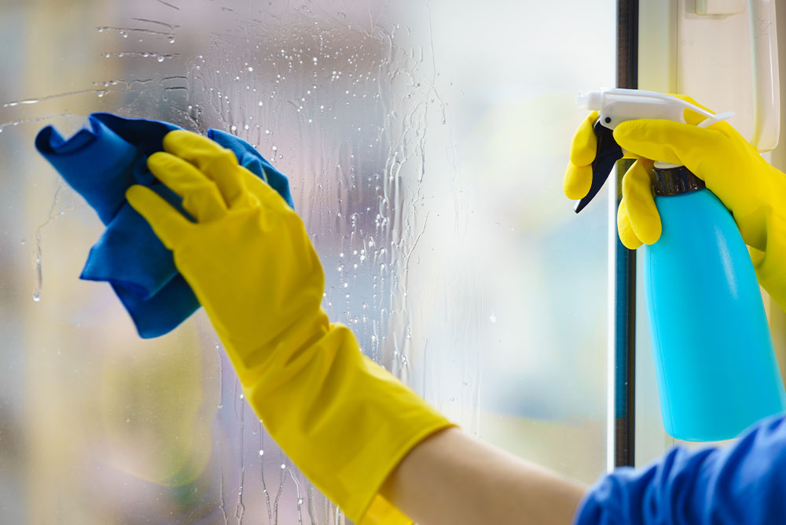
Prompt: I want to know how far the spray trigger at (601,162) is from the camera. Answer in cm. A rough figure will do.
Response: ~57 cm

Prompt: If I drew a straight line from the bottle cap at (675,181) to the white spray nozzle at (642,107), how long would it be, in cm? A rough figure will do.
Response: ~5 cm

